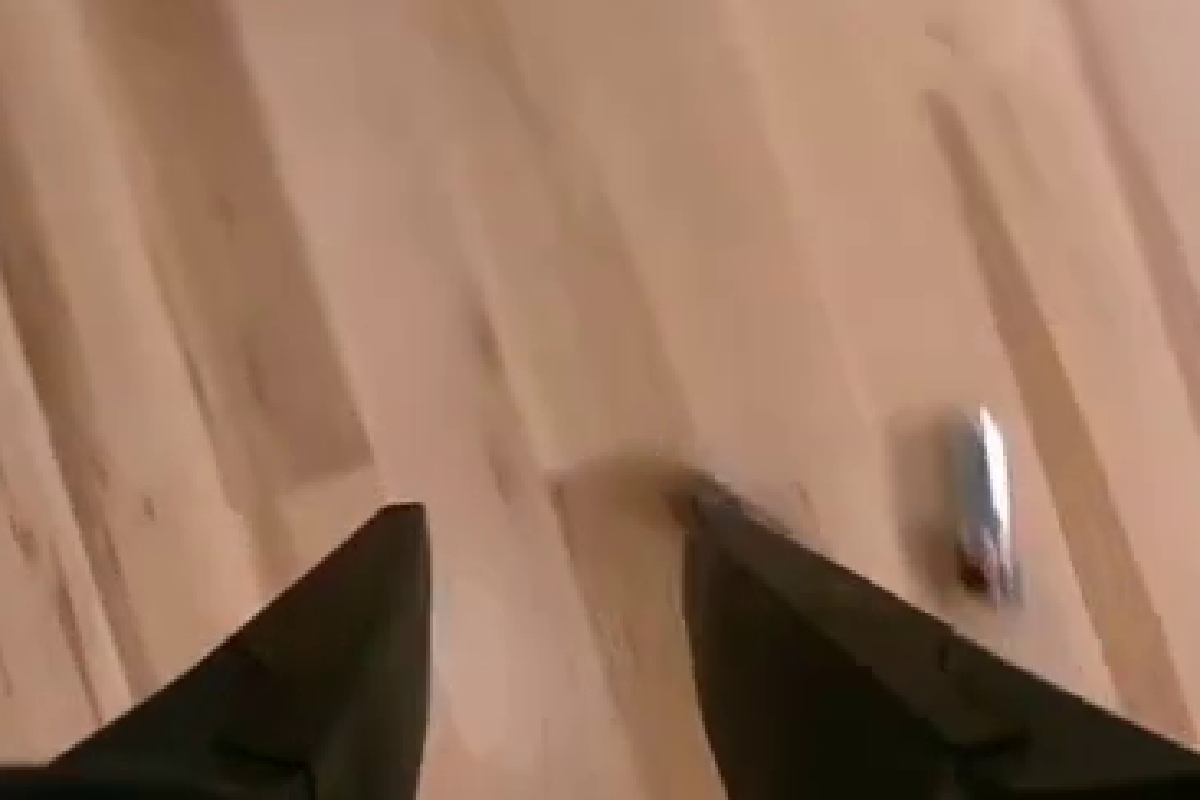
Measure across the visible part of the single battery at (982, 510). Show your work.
Actual size ≈ 5.2 cm
Opposite edges: (973, 412), (991, 597)
Apparent size = √((991 - 973)² + (597 - 412)²) = 186 px
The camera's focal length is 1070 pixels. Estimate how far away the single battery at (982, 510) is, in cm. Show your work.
Distance = focal length · actual size / apparent size = 1070 · 5.2 / 186 = 29.9 cm
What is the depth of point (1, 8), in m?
0.309
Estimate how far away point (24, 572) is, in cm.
30.6
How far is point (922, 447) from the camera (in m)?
0.298
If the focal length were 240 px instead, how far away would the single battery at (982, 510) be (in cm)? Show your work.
Distance = focal length · actual size / apparent size = 240 · 5.2 / 186 = 6.7 cm
